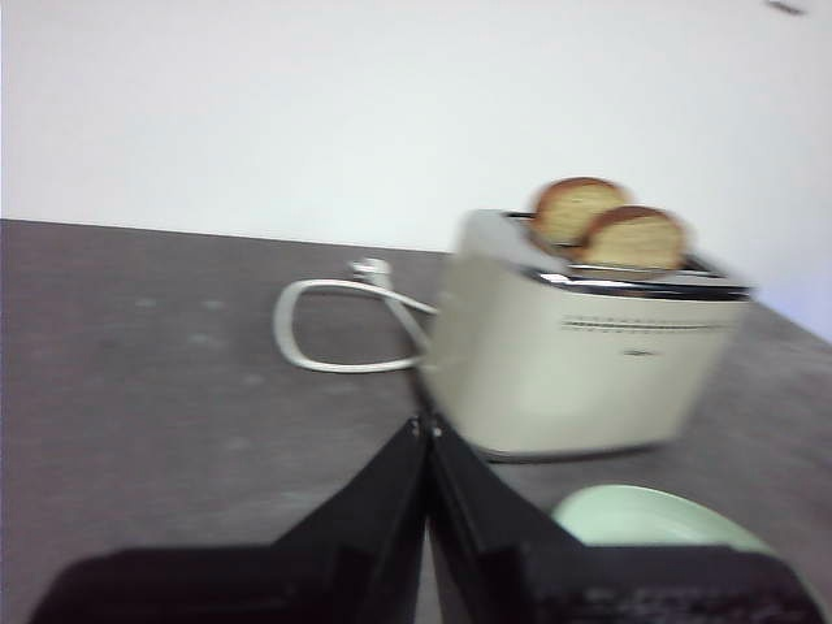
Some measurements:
Operator: Please determine the vector pointing from the gripper's fingertips to the toaster, with components in meters along the camera axes (x right, y down, z forward).
Robot: (0.098, 0.006, 0.309)
Operator: Taking the point where the gripper's fingers meet when closed as the origin, give the x, y, z location of the bread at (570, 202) in meters along the camera axes, x right, y down, z forward.
Robot: (0.124, -0.122, 0.373)
